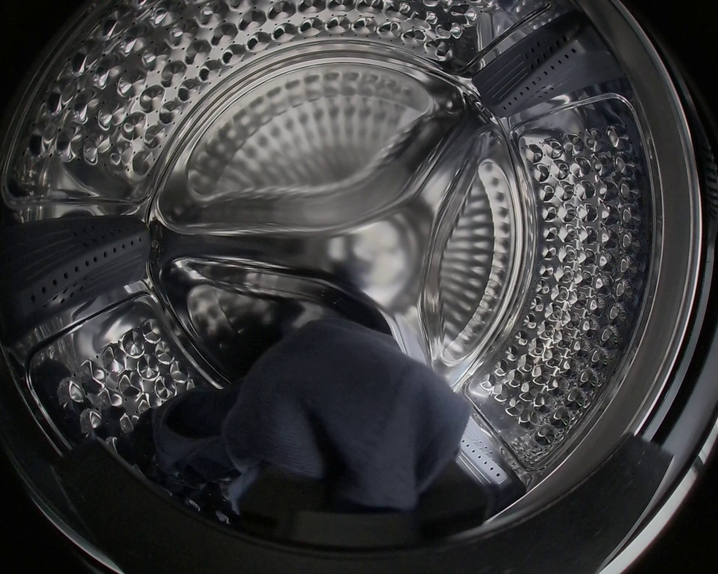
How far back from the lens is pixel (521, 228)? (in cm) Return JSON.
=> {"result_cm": 23.4}
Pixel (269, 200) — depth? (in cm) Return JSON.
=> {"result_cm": 16.7}
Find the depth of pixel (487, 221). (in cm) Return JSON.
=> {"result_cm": 23.8}
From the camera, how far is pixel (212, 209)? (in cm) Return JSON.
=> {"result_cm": 16.0}
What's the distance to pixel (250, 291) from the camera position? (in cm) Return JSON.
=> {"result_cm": 18.7}
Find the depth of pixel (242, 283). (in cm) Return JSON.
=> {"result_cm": 18.4}
